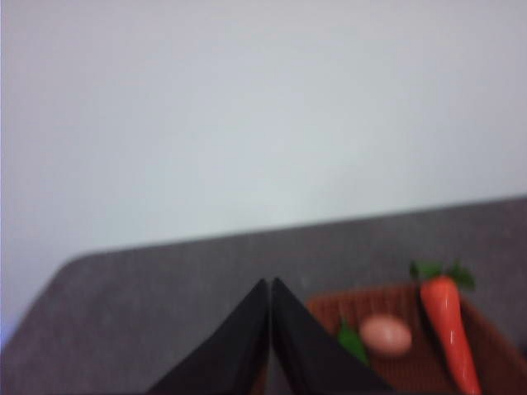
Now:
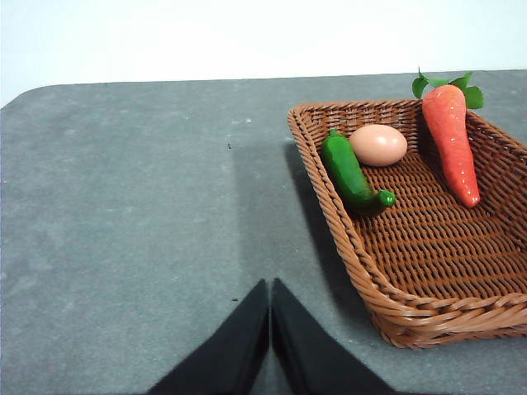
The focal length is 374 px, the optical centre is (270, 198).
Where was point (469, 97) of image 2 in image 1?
[462, 282]
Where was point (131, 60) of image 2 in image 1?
[158, 228]
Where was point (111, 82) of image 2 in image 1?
[140, 246]
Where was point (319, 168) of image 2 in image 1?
out of view
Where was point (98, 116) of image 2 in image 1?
[130, 295]
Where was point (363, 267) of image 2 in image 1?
out of view
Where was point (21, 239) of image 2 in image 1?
out of view
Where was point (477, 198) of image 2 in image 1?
out of view
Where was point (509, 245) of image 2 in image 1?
out of view
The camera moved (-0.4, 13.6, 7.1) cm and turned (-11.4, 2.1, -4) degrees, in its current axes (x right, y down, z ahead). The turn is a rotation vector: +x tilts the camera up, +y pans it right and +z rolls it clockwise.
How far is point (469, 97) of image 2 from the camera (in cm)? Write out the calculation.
In image 1: (462, 282)
Lens distortion: small
Corrected for the turn = (462, 282) rotated by (11.4, -2.1, 4) degrees = (437, 218)
Disparity in y = 218 − 97 = 121 px
Pixels from centre = 218 − 198 = 20 px
Depth = (focal length × move down − pixels from centre × move ahead) / disparity = (374 × 13.6 − 20 × 7.1) / 121 = (5086.4 − 142) / 121 = 4944.4 / 121 = 40.9 cm
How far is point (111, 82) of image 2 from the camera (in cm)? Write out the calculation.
In image 1: (140, 246)
Lens distortion: small
Corrected for the turn = (140, 246) rotated by (11.4, -2.1, 4) degrees = (124, 162)
Disparity in y = 162 − 82 = 80 px
Pixels from centre = 162 − 198 = -36 px
Depth = (focal length × move down − pixels from centre × move ahead) / disparity = (374 × 13.6 − (-36) × 7.1) / 80 = (5086.4 − (-255.6)) / 80 = 5342 / 80 = 66.8 cm
